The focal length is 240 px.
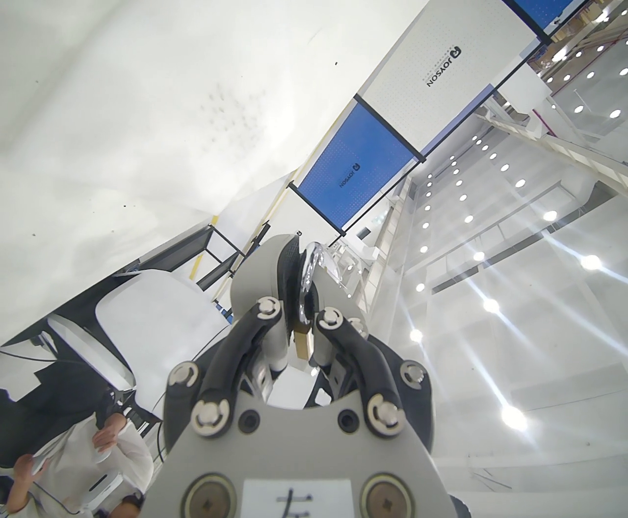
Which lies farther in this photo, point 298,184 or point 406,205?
point 406,205

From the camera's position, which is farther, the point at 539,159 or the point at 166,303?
the point at 539,159

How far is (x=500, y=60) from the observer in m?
1.979

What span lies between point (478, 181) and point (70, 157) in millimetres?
11785

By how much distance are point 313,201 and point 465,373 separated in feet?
22.713

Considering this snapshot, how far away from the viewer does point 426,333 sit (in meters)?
7.925

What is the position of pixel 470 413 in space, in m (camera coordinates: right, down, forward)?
(4.602, 4.257, 6.190)

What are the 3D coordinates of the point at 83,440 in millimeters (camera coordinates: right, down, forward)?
(-973, 792, 928)

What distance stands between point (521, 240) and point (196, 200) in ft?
32.298

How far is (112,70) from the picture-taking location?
117 mm

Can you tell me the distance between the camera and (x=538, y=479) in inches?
181.08

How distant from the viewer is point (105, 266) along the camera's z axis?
26.8cm

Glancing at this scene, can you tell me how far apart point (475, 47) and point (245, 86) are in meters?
3.081

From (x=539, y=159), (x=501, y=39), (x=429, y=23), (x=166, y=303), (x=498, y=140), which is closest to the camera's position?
(x=166, y=303)

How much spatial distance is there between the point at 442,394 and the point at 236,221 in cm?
774.5

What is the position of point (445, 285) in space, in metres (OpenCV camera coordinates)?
(4.968, 0.911, 8.205)

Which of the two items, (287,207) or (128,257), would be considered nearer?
(128,257)

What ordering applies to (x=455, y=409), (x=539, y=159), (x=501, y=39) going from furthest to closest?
(x=539, y=159) → (x=455, y=409) → (x=501, y=39)

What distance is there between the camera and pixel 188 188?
0.278 metres

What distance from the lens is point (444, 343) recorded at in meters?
7.425

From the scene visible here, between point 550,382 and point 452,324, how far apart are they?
8.990 ft

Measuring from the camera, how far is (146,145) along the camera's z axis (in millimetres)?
178

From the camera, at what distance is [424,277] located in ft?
29.017
